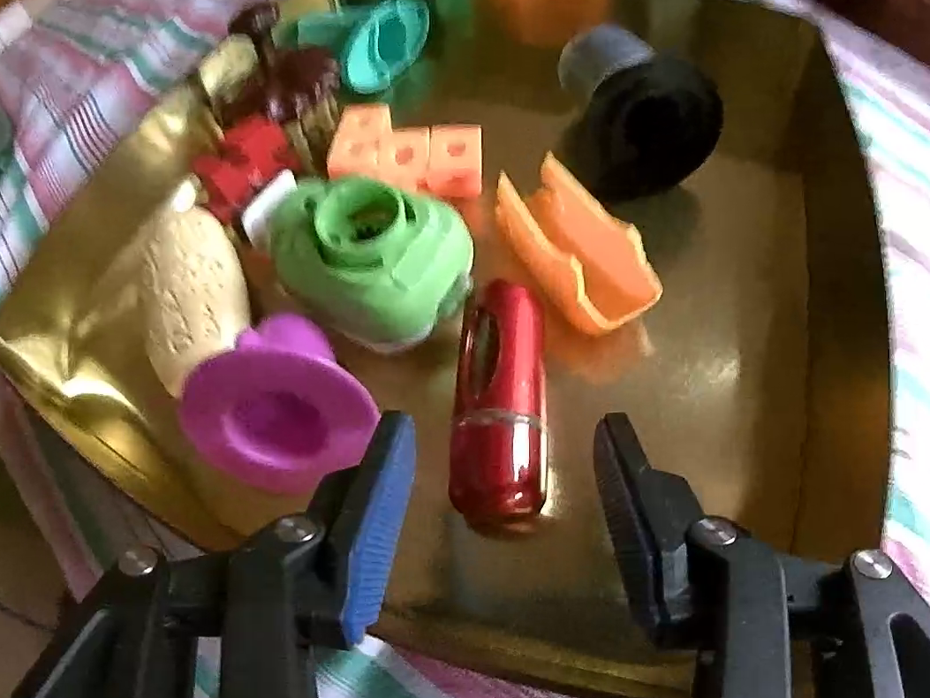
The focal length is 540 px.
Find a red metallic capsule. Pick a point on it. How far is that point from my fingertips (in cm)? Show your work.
Where the fingertips would meet: at (508, 433), depth: about 12.9 cm
Red metallic capsule: at (498, 413), depth: about 13.7 cm
Ahead = object depth - fingertip depth = 13.7 - 12.9 = 0.8 cm
Right of the fingertips: about -0.2 cm
Down from the fingertips: about -0.3 cm
Total distance = sqrt(ahead^2 + right^2 + down^2) = sqrt(0.8^2 + (-0.2)^2 + (-0.3)^2) = 0.9 cm
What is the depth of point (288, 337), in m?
0.15
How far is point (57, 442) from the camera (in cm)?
16.1
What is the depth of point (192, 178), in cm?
22.6
